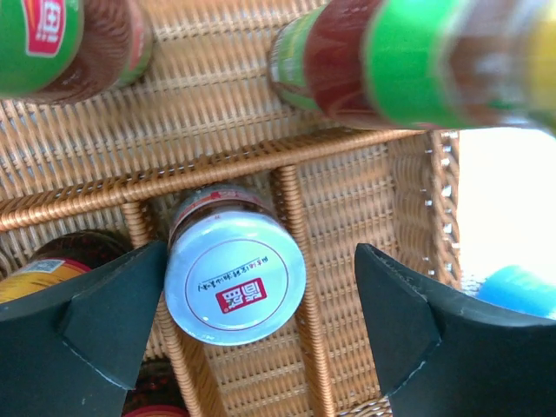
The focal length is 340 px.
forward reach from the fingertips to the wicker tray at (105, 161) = 0.072 meters
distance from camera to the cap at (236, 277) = 0.142 meters
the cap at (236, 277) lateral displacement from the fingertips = left: 0.009 meters
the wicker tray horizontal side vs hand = left
